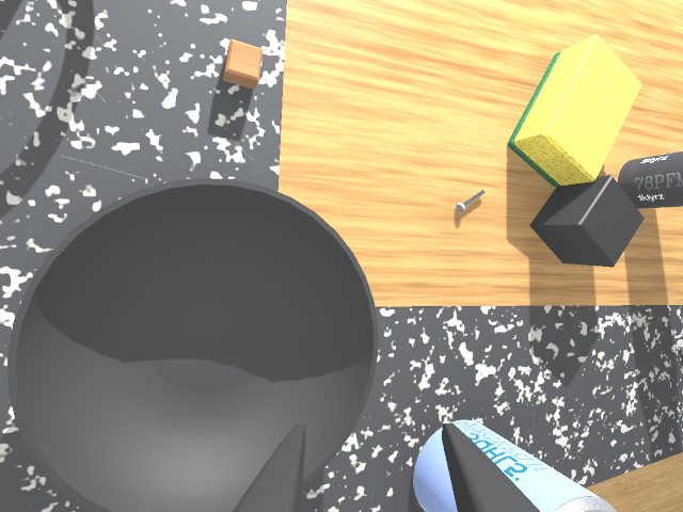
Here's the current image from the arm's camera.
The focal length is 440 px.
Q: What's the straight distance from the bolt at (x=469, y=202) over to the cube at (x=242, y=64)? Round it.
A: 18 cm
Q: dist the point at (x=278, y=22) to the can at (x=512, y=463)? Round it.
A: 30 cm
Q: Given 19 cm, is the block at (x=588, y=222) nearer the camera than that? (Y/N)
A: N
